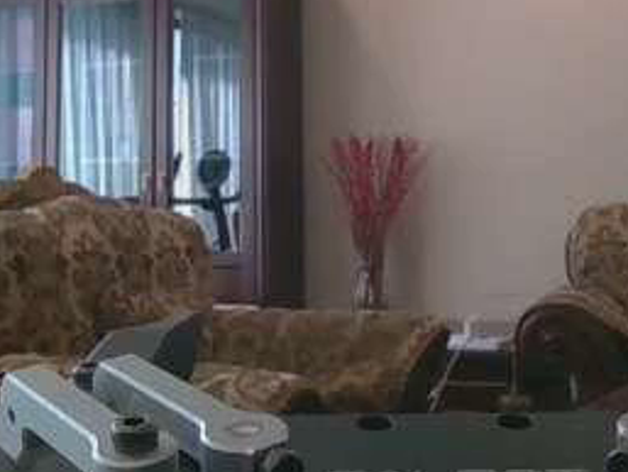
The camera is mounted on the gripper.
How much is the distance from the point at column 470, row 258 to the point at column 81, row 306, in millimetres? about 1981 mm
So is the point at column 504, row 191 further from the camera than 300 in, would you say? nope
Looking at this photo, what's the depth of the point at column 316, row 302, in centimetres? about 374.7 cm
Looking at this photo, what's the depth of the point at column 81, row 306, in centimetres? about 199.7 cm
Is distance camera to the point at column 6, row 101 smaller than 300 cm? nope
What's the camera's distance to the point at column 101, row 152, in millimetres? about 3784 mm
